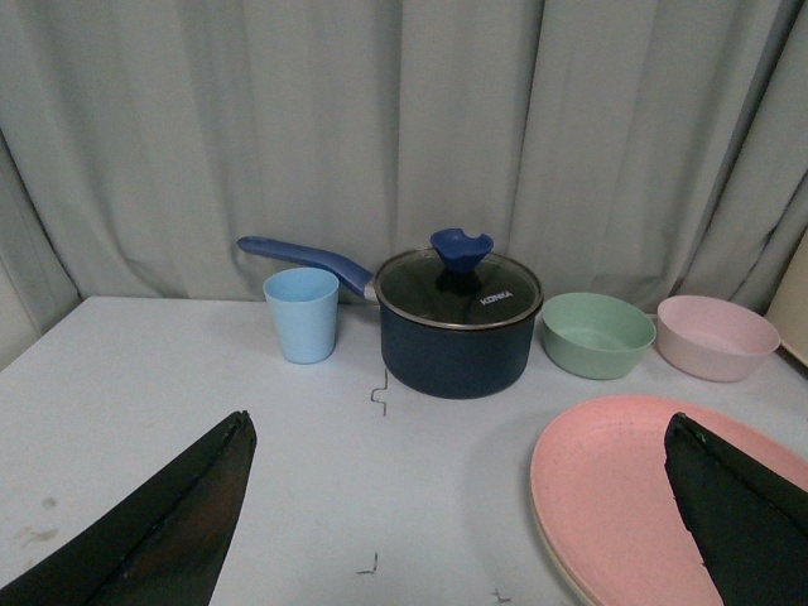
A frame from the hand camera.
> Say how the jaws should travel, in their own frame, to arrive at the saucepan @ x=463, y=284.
2.0 in right, 6.3 in down, 14.7 in forward
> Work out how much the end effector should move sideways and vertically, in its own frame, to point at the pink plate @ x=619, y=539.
5.7 in right, 9.9 in down
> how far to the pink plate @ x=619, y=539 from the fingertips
12.9 in
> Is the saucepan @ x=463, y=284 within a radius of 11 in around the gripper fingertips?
no
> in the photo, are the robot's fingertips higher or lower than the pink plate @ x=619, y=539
higher
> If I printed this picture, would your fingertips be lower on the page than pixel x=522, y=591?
no
